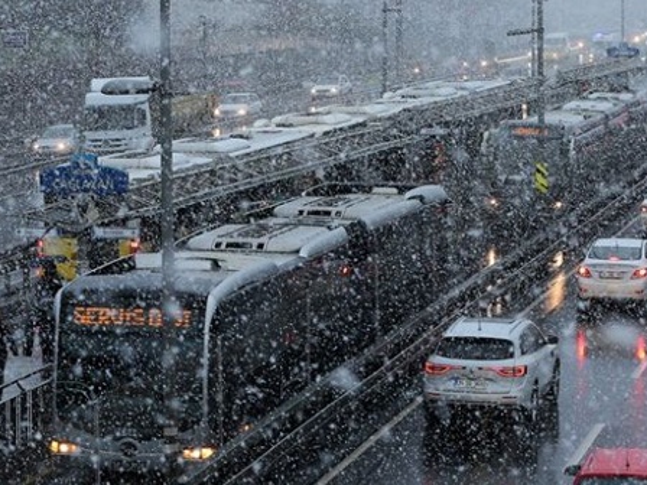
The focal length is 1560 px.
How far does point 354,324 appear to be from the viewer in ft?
86.2

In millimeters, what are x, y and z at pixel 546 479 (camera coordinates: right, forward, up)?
(2970, 20815, -3163)

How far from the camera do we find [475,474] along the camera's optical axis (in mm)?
21252

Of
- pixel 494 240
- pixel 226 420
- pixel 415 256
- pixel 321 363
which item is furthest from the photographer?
pixel 494 240

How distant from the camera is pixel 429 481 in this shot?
2103cm

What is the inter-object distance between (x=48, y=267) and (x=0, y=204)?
71.0ft

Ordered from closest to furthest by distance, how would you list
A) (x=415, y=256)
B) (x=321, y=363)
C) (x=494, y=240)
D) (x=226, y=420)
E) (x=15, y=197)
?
(x=226, y=420)
(x=321, y=363)
(x=415, y=256)
(x=494, y=240)
(x=15, y=197)

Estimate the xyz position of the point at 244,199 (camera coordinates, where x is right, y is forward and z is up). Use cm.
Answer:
(-163, 3237, 88)

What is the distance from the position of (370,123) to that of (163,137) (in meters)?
26.4

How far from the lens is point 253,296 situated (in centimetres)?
2114

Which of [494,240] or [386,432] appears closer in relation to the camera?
[386,432]

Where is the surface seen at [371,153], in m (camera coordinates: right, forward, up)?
(1.25, 40.41, 2.30)

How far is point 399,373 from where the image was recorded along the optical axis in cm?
2619

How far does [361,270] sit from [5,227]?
21.0 m

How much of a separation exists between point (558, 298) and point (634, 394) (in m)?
8.74

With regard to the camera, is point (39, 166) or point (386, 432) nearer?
point (386, 432)

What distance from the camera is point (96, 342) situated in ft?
66.4

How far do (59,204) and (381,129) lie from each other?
18517 mm

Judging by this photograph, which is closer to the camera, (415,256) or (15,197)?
(415,256)

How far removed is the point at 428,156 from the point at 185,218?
57.2 ft

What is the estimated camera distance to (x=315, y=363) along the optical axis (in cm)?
2391

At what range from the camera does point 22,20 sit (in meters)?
79.0

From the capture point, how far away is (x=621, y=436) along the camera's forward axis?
23035mm
